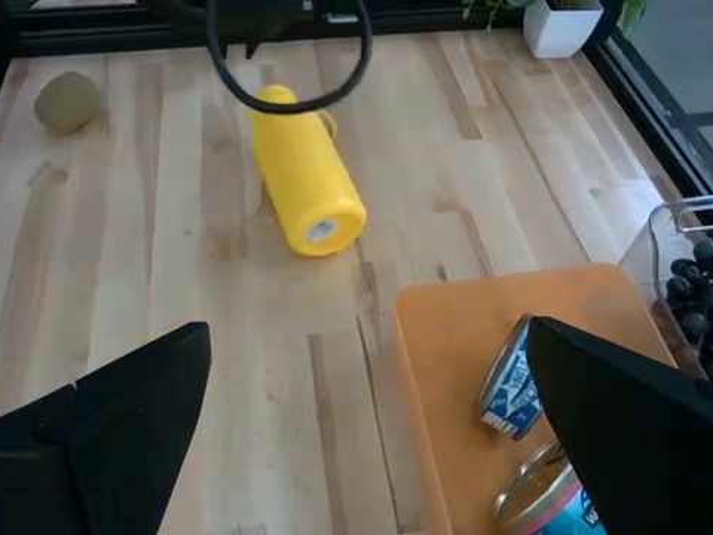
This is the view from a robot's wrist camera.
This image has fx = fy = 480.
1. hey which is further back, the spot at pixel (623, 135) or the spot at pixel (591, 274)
the spot at pixel (623, 135)
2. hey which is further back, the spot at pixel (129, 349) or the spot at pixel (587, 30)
the spot at pixel (587, 30)
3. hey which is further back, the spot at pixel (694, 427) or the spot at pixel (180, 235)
the spot at pixel (180, 235)
